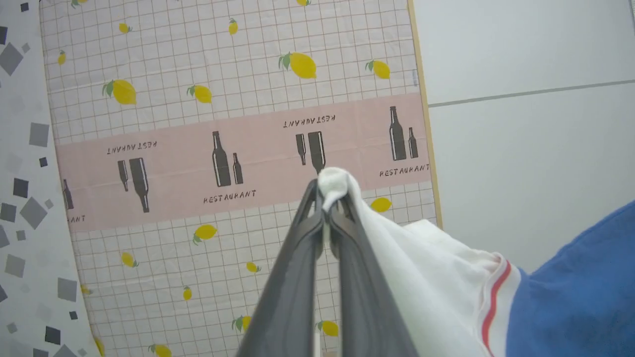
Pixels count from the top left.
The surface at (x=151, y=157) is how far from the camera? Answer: 80.5cm
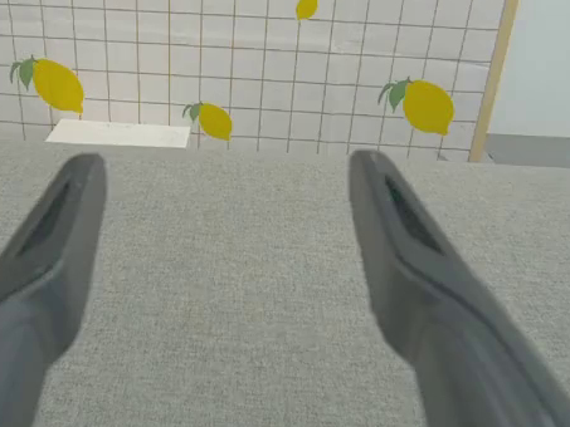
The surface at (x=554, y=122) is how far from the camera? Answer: 124.4cm
